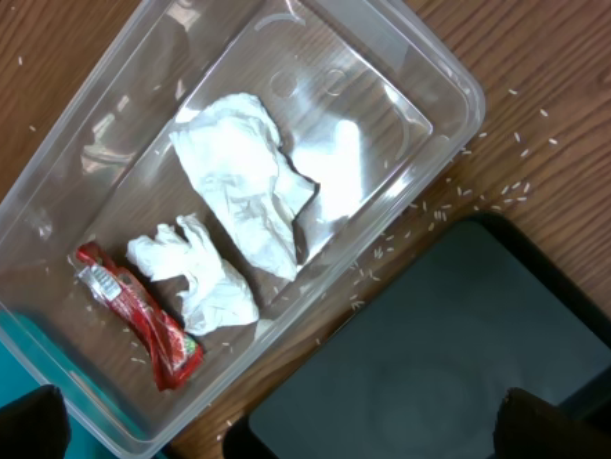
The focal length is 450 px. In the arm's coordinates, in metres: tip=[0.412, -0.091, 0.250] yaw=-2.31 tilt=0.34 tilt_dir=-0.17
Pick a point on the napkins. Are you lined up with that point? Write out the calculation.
Napkins: at (242, 180)
Where the gripper would land: (335, 266)
Gap right in the image ≈ -0.073 m
Gap up in the image ≈ 0.049 m
Image right, in the arm's axes = (cos(yaw), sin(yaw)) = (cos(-2.31), sin(-2.31)) = (-0.674, -0.739)
Image up, in the arm's axes = (-sin(yaw), cos(yaw)) = (0.739, -0.674)
Move = gap right × image right + gap up × image up = -0.073 × (-0.674, -0.739) + 0.049 × (0.739, -0.674) = (0.085, 0.021) m
Target = tip + move = (0.412, -0.091) + (0.085, 0.021) = (0.497, -0.070) m
Distance to move = √(0.085² + 0.021²) = 0.088 m
Lined up (within 0.02 m)? 0.088 ≥ 0.02, so no
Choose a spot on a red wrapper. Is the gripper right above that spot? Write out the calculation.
Red wrapper: at (140, 311)
Where the gripper would land: (335, 266)
Gap right in the image ≈ -0.162 m
Gap up in the image ≈ -0.057 m
Image right, in the arm's axes = (cos(yaw), sin(yaw)) = (cos(-2.31), sin(-2.31)) = (-0.674, -0.739)
Image up, in the arm's axes = (-sin(yaw), cos(yaw)) = (0.739, -0.674)
Move = gap right × image right + gap up × image up = -0.162 × (-0.674, -0.739) + (-0.057) × (0.739, -0.674) = (0.067, 0.158) m
Target = tip + move = (0.412, -0.091) + (0.067, 0.158) = (0.479, 0.067) m
Distance to move = √(0.067² + 0.158²) = 0.172 m
Lined up (within 0.02 m)? 0.172 ≥ 0.02, so no
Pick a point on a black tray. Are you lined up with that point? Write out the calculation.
Black tray: at (448, 373)
Where the gripper would land: (335, 266)
Gap right in the image ≈ 0.081 m
Gap up in the image ≈ -0.094 m
Image right, in the arm's axes = (cos(yaw), sin(yaw)) = (cos(-2.31), sin(-2.31)) = (-0.674, -0.739)
Image up, in the arm's axes = (-sin(yaw), cos(yaw)) = (0.739, -0.674)
Move = gap right × image right + gap up × image up = 0.081 × (-0.674, -0.739) + (-0.094) × (0.739, -0.674) = (-0.124, 0.003) m
Target = tip + move = (0.412, -0.091) + (-0.124, 0.003) = (0.288, -0.088) m
Distance to move = √((-0.124)² + 0.003²) = 0.124 m
Lined up (within 0.02 m)? 0.124 ≥ 0.02, so no
